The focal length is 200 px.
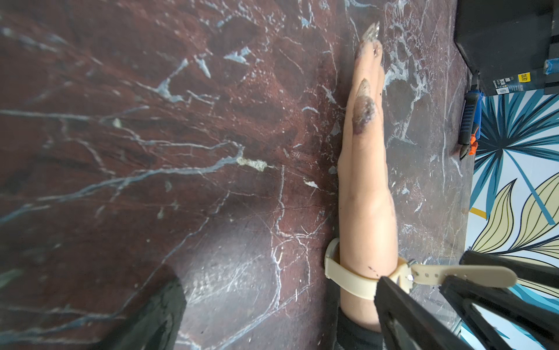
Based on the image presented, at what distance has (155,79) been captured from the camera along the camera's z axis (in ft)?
0.282

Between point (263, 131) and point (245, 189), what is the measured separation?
0.035m

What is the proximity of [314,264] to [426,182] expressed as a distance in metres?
0.264

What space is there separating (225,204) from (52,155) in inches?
2.69

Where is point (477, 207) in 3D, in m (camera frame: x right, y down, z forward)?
(0.583, 0.090, 0.572)

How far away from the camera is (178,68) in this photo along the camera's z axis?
9.1 centimetres

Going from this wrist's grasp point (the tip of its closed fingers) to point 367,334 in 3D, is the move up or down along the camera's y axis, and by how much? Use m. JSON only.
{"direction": "down", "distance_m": 0.053}

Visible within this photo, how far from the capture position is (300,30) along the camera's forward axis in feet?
0.439

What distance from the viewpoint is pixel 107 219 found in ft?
0.260

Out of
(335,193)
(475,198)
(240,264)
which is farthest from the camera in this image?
(475,198)

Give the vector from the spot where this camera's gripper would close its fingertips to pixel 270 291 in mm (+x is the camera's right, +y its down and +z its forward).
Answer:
(-6, 24, 38)

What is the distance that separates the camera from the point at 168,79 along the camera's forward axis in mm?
89

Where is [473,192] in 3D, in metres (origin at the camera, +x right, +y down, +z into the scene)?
(0.581, 0.051, 0.580)

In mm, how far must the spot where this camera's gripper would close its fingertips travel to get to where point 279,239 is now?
40

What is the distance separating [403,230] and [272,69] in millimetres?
263

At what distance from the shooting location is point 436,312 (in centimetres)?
40.8

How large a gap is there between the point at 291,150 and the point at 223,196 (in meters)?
0.055

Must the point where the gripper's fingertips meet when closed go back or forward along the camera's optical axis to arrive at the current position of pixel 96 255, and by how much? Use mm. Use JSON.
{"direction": "back", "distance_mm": 17}

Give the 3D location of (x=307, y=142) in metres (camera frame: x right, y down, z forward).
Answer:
(0.021, -0.022, 0.144)

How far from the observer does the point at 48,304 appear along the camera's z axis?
0.071 meters

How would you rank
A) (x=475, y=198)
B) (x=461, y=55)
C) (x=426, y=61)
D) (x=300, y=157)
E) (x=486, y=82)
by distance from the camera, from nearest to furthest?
(x=300, y=157) → (x=426, y=61) → (x=461, y=55) → (x=486, y=82) → (x=475, y=198)

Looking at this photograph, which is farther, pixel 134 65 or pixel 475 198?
pixel 475 198

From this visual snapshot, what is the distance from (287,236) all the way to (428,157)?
0.294 m

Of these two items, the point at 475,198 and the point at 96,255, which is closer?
the point at 96,255

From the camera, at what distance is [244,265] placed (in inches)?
4.70

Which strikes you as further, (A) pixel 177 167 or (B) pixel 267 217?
(B) pixel 267 217

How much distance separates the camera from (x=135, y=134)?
8.3 cm
